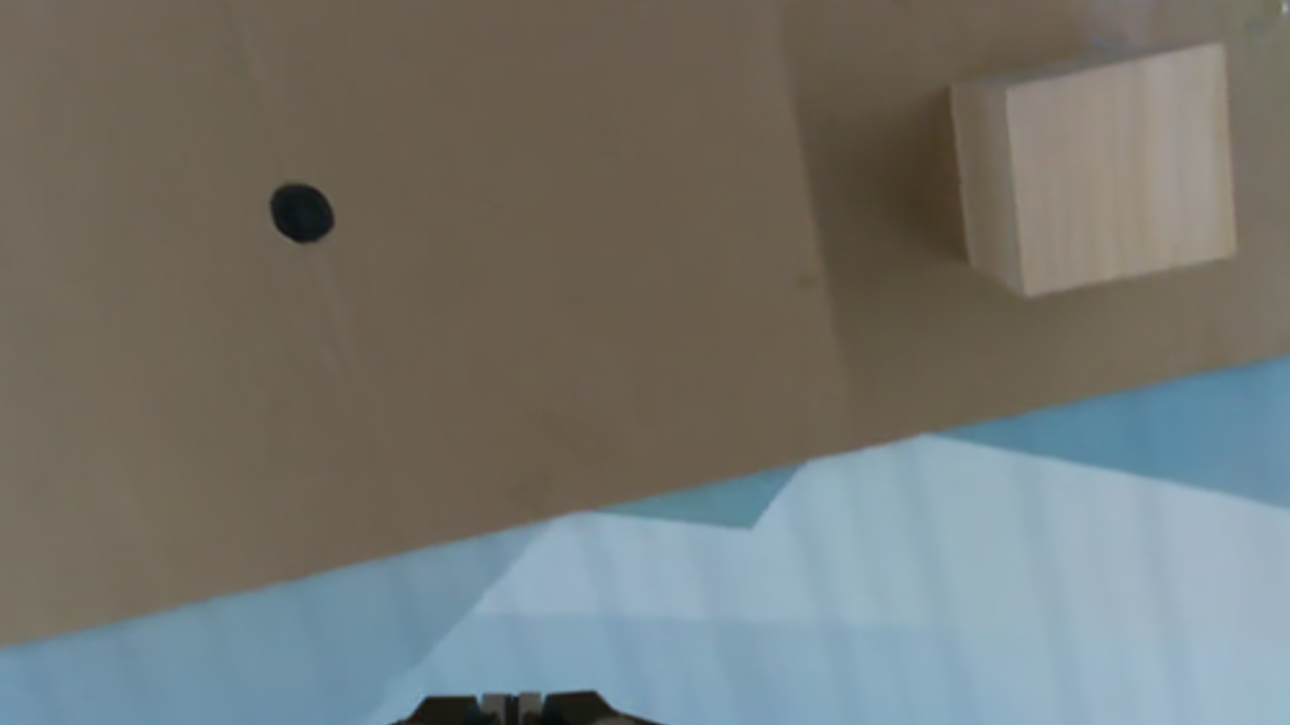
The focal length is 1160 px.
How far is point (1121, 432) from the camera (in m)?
0.419
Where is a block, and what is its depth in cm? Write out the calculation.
Position in the image: (1092, 138)
Edge pixels: (1084, 63), (1113, 280)
Size in the image = √((1113 - 1084)² + (280 - 63)²) = 219 px
True size ≈ 6.3 cm
Distance = focal length × true size / size in the image = 1160 × 6.3 / 219 = 33.4 cm
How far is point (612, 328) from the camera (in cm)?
42.0
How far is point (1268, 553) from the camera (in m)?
0.425
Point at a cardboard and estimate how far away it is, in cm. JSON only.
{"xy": [135, 408], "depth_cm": 44.7}
